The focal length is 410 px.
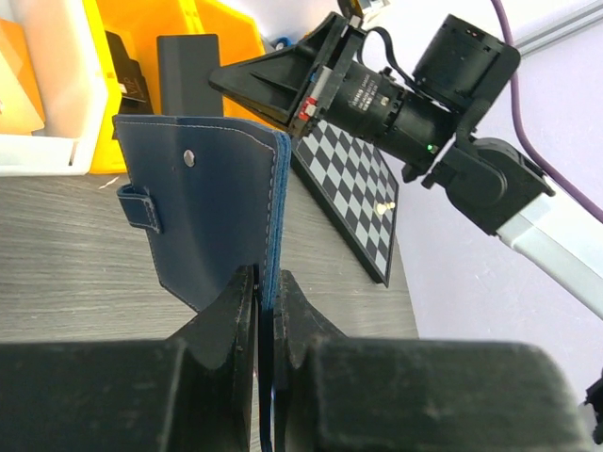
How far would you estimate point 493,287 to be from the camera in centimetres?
80.5

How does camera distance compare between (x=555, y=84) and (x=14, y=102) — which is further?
(x=555, y=84)

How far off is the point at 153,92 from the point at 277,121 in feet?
0.469

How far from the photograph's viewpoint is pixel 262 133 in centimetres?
11.5

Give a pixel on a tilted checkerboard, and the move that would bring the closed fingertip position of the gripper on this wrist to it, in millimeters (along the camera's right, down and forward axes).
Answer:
[350, 179], offset (100, -101, 581)

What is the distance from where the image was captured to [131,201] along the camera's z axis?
0.195m

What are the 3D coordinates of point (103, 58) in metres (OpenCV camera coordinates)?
(-0.144, -0.122, 0.283)

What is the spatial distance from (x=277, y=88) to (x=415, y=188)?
2.085ft

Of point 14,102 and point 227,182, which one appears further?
point 14,102

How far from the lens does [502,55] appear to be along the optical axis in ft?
1.030

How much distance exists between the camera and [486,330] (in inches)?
31.44

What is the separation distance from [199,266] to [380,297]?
0.606 m

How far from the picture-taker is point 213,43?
35.8 centimetres

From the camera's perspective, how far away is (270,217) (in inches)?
4.68

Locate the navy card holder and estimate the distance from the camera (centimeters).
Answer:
(203, 217), 15.8 centimeters

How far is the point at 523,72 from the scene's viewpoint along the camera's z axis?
83.4 centimetres

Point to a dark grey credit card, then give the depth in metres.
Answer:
[186, 71], 0.349 metres

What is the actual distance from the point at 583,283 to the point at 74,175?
1.386ft

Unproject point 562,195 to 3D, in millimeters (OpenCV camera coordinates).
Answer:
(200, -24, 329)

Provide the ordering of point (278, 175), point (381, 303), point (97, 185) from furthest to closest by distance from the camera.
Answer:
point (381, 303) > point (97, 185) > point (278, 175)
